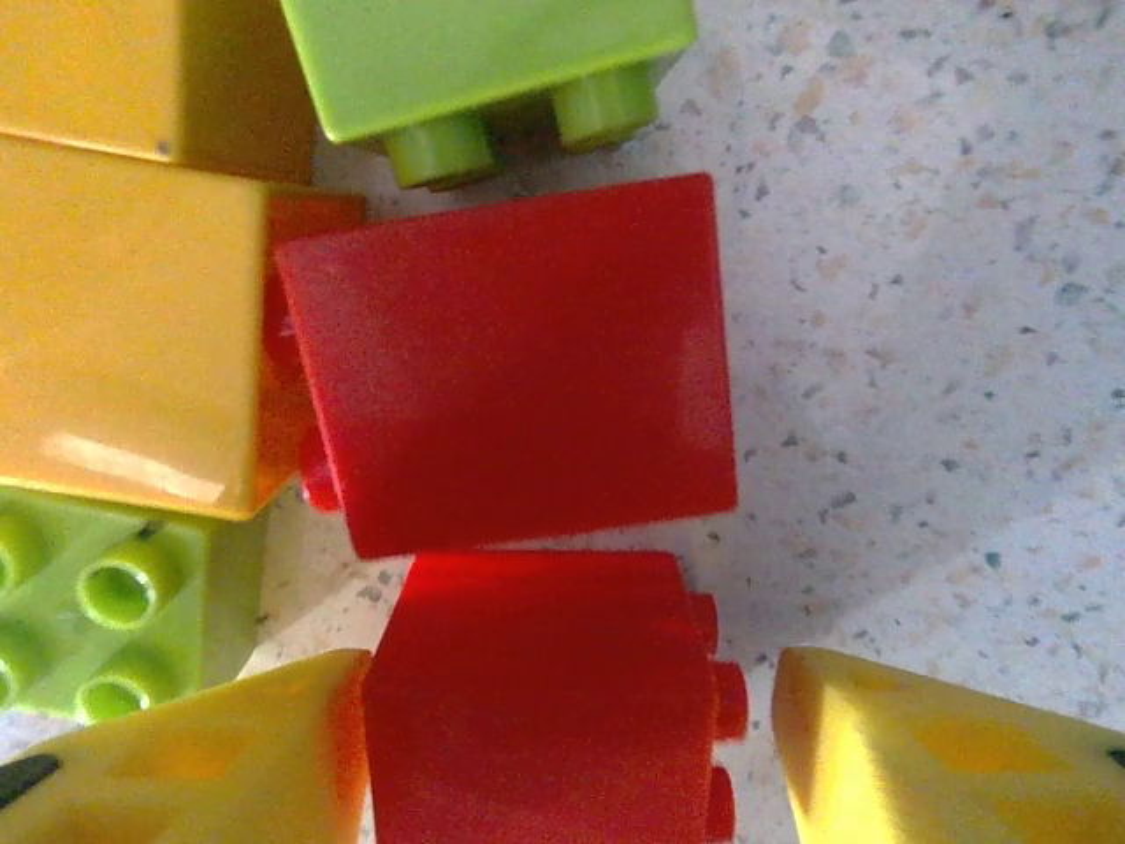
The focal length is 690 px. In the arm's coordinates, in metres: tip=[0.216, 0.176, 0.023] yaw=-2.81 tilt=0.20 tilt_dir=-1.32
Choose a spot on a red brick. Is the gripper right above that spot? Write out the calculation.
Red brick: pixel (528, 739)
Spot straight below the gripper: (575, 684)
Gap right in the picture ≈ -0.006 m
Gap up in the picture ≈ 0.005 m (as if seen from straight overhead; perspective puts the point's pixel below the landing spot)
Picture right, in the arm's axes = (cos(yaw), sin(yaw)) = (cos(-2.81), sin(-2.81)) = (-0.946, -0.326)
Picture up, in the arm's axes = (-sin(yaw), cos(yaw)) = (0.326, -0.946)
Move = gap right × picture right + gap up × picture up = -0.006 × (-0.946, -0.326) + 0.005 × (0.326, -0.946) = (0.007, -0.003) m
Target = tip + move = (0.216, 0.176) + (0.007, -0.003) = (0.223, 0.173) m
Length of the move = √(0.007² + (-0.003)²) = 0.008 m
Lined up (within 0.02 m)? 0.008 < 0.02, so yes
